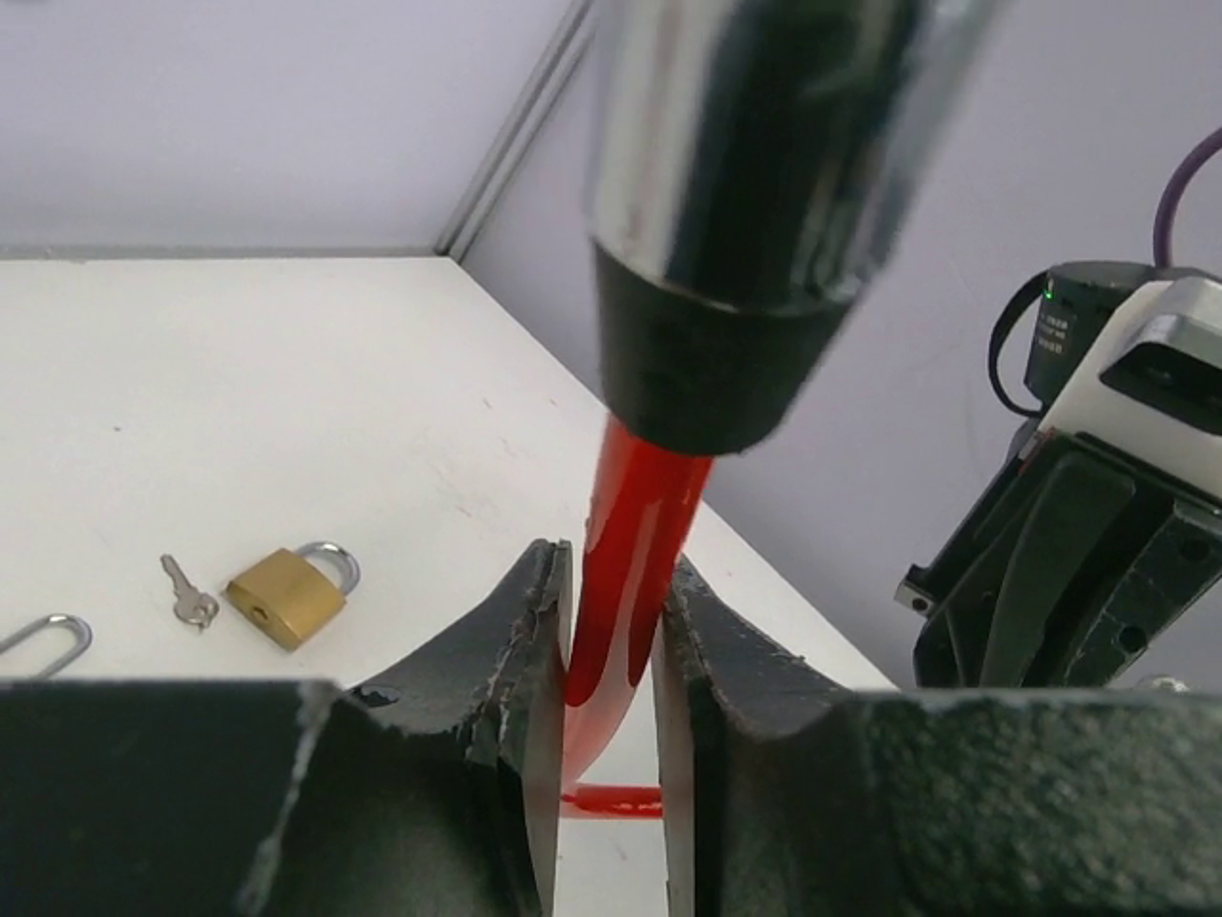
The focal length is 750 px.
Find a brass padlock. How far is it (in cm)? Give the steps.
Pixel: (287, 597)
Edge pixels: (271, 555), (327, 619)
Span in the image = √((327 − 271)² + (619 − 555)²) = 85 px
Actual span ≈ 4.7 cm
Distance = focal length × actual span / span in the image = 750 × 4.7 / 85 = 41.5 cm
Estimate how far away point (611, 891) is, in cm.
39.4
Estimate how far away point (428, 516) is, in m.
0.519
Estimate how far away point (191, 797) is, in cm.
3.2
